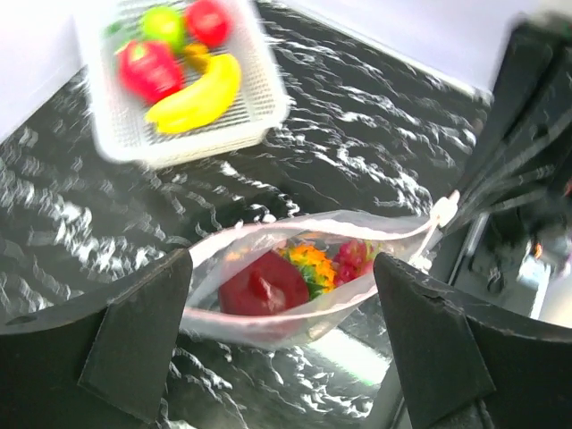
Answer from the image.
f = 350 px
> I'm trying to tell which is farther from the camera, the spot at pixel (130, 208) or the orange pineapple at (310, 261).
the spot at pixel (130, 208)
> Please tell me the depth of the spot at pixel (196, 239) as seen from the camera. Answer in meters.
0.530 meters
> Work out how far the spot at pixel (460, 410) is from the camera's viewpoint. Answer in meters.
0.075 meters
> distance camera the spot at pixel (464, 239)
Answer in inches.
22.1 inches
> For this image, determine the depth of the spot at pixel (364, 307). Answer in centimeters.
50.9 centimeters
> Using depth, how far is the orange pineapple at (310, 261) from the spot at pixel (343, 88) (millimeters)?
379 millimeters
